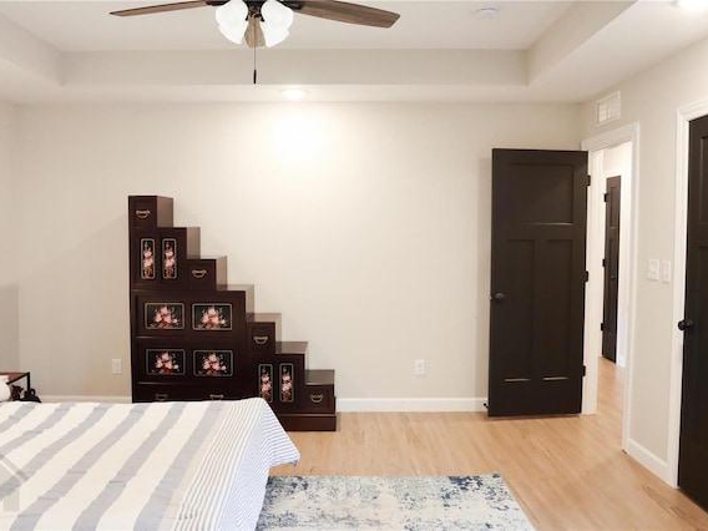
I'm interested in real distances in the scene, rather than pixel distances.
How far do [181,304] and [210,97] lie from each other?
1566mm

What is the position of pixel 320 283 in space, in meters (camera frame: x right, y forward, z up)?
(-0.27, 4.38, -0.14)

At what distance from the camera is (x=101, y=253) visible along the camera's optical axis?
4.36m

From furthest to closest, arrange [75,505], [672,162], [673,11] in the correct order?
[672,162]
[673,11]
[75,505]

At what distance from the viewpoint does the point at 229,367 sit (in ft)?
13.1

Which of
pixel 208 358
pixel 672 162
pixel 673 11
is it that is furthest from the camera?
pixel 208 358

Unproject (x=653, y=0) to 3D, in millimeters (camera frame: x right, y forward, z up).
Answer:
(1280, 2376, 1132)

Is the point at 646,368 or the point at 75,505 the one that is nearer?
the point at 75,505

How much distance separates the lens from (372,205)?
4.36m

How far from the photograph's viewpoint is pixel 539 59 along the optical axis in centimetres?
358

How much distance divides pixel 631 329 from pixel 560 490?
1150mm

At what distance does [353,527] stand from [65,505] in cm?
142

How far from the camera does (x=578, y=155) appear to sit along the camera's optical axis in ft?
13.7

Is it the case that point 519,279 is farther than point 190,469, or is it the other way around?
point 519,279

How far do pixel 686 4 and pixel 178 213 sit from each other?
3498 millimetres

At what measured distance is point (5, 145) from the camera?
163 inches

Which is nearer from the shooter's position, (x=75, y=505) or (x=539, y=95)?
(x=75, y=505)

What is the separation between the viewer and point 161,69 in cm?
378

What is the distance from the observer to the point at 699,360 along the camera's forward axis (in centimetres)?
293

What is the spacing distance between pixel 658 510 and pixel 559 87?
269cm

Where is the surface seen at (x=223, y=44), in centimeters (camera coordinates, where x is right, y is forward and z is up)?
(-88, 367, 149)

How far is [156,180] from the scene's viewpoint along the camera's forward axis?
14.2 feet

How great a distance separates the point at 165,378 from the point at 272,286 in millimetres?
1058
